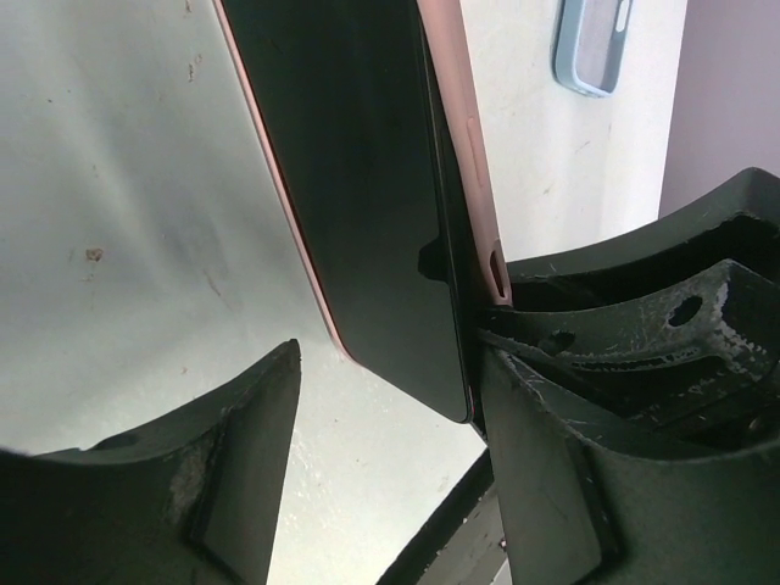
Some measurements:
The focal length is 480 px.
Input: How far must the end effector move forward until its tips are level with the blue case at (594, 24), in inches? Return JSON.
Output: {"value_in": 9}
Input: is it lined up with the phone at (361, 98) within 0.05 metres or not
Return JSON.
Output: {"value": false}
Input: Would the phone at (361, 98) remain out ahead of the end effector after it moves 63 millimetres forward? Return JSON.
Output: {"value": false}
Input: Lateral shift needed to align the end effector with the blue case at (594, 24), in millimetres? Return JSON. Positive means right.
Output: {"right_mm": 127}
